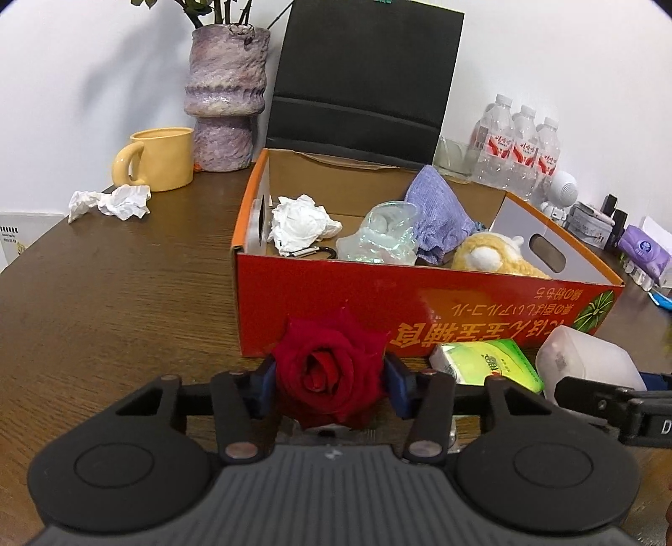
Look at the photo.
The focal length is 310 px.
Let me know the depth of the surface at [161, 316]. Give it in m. I'd estimate 0.189 metres.
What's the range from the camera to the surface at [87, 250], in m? Roughly 0.234 metres.
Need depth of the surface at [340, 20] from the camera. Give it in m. 0.334 metres from the camera.
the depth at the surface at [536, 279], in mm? It's 165 millimetres away.
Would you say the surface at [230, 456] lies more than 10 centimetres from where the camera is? no
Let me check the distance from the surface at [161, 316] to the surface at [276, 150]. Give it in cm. I'd say 21.5 centimetres.
